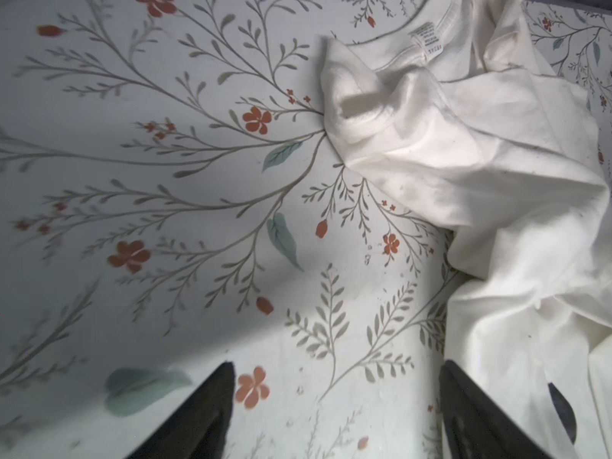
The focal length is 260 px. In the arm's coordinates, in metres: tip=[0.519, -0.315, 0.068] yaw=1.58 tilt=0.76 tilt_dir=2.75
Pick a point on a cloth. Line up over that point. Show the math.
Cloth: pixel (459, 123)
Going straight down, the gripper lands at: (302, 351)
Error right in the picture ~ 0.100 m
Error up in the picture ~ 0.135 m
Picture right, in the arm's axes = (cos(yaw), sin(yaw)) = (cos(1.58), sin(1.58)) = (-0.009, 1.000)
Picture up, in the arm's axes = (-sin(yaw), cos(yaw)) = (-1.000, -0.009)
Move = error right * picture right + error up * picture up = 0.100 * (-0.009, 1.000) + 0.135 * (-1.000, -0.009) = (-0.136, 0.099) m
Target = tip + move = (0.519, -0.315) + (-0.136, 0.099) = (0.383, -0.216) m
Distance to move = sqrt((-0.136)**2 + 0.099**2) = 0.168 m
Lined up before the move (within 0.02 m)? 0.168 >= 0.02, so no
